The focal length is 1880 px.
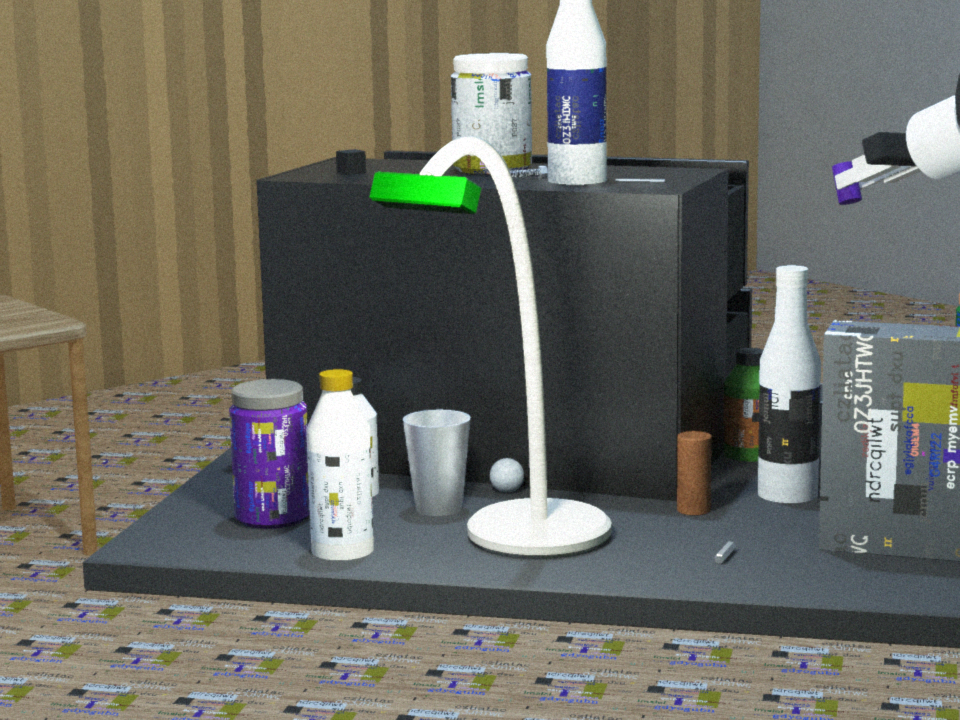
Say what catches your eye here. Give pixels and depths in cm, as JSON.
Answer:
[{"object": "cylinder", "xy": [694, 473], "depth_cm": 181.9}]

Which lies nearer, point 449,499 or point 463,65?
point 449,499

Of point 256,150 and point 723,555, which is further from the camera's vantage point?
point 256,150

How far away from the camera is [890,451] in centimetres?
168.2

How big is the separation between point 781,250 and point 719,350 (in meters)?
4.433

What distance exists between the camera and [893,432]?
1.677m

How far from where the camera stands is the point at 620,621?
1.628 meters

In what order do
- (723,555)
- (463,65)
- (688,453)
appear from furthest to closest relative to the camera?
(463,65) → (688,453) → (723,555)

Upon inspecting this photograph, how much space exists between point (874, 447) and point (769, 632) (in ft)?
0.678

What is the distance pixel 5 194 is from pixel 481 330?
3074 millimetres

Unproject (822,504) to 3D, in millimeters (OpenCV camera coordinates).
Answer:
(313, 132, 1712)

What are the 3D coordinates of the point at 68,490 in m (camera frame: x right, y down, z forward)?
(-0.899, 0.285, 4.096)

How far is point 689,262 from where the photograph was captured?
6.072 feet

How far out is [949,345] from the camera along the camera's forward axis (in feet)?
5.394

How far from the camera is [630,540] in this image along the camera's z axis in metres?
1.760

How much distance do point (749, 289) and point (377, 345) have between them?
46.7 cm

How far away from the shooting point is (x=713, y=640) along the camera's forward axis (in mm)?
3183

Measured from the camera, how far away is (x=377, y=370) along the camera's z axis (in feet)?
6.434
